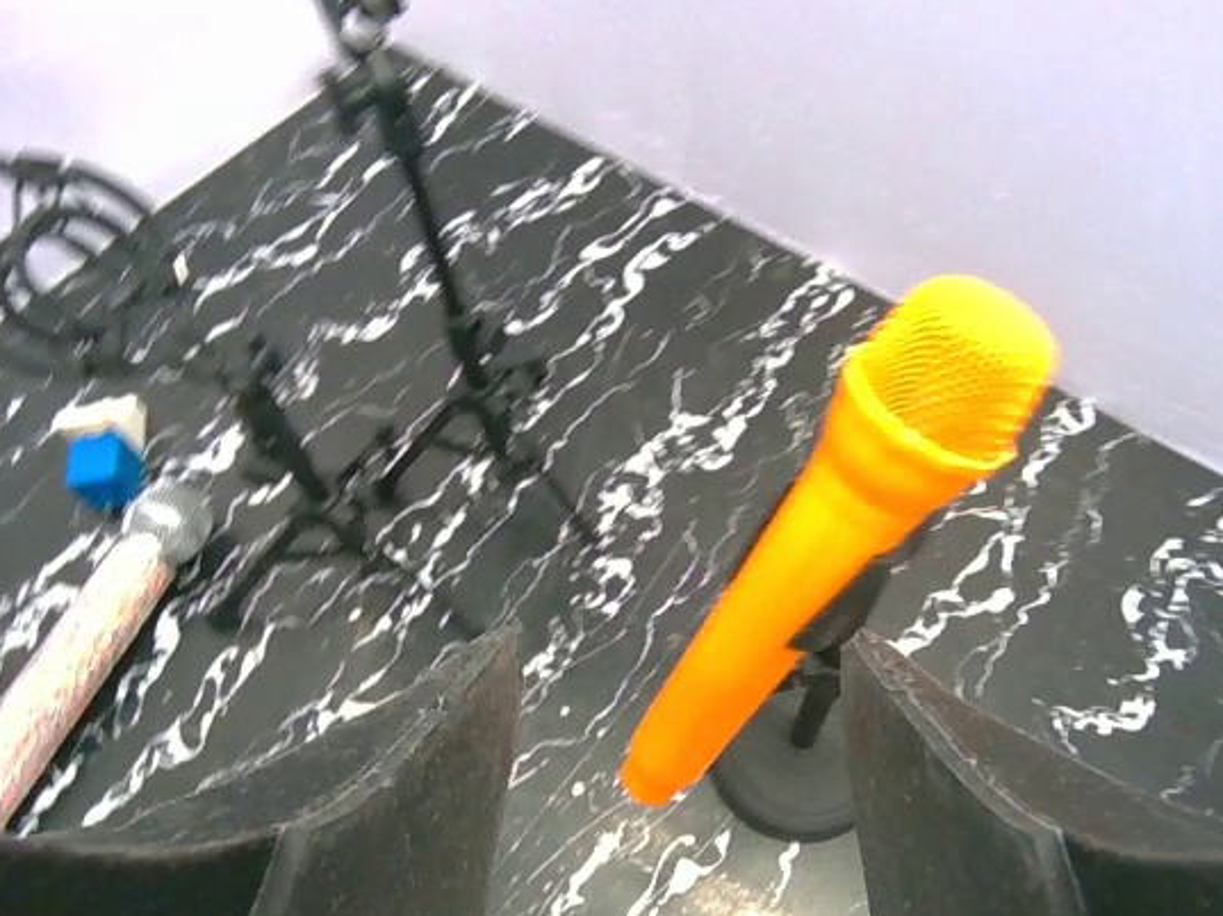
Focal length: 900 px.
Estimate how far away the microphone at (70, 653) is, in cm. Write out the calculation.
True size ≈ 4.3 cm
Endpoints: (46, 636), (106, 678)
Size in pixels = sqrt((106 - 46)^2 + (678 - 636)^2) = 73 px
Depth = focal length * true size / size in pixels = 900 * 4.3 / 73 = 53.0 cm
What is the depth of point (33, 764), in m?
0.51
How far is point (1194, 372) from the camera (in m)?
0.60
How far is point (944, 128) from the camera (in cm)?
58.8
